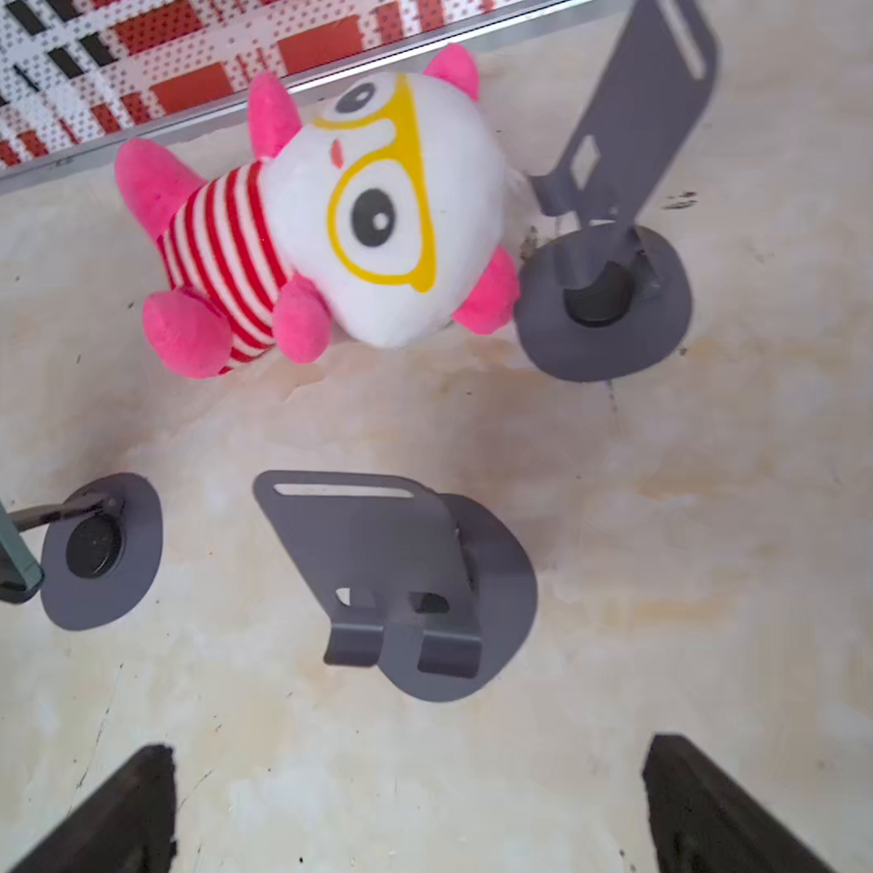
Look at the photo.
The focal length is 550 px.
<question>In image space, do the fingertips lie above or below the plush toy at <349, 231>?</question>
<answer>Below</answer>
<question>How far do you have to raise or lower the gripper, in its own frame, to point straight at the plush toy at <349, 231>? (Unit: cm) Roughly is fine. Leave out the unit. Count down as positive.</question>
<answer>-7</answer>
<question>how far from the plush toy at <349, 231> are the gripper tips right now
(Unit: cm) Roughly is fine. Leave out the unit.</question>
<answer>21</answer>
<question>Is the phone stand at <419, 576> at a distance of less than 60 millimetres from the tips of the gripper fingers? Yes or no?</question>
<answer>No</answer>
